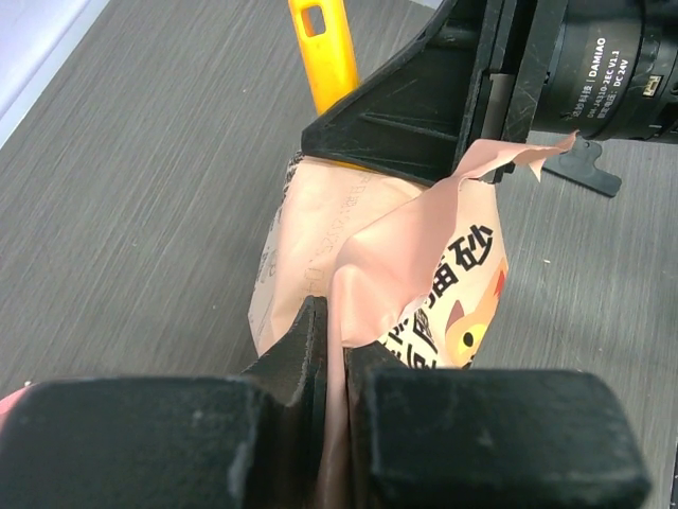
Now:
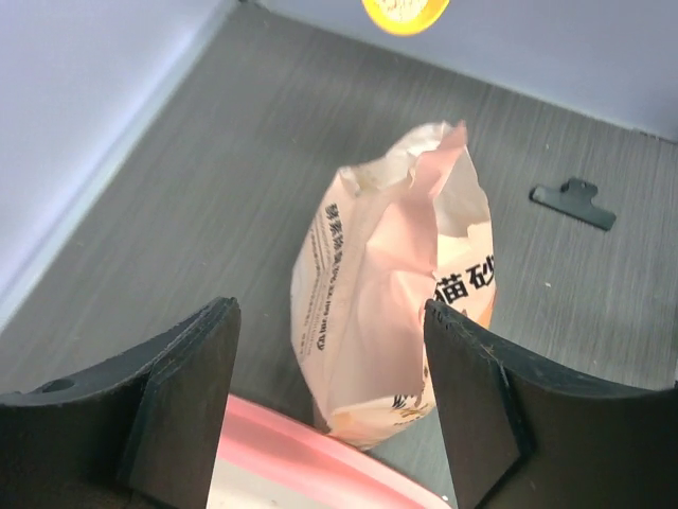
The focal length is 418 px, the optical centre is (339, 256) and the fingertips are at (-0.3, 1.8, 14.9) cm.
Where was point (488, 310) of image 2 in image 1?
[489, 294]
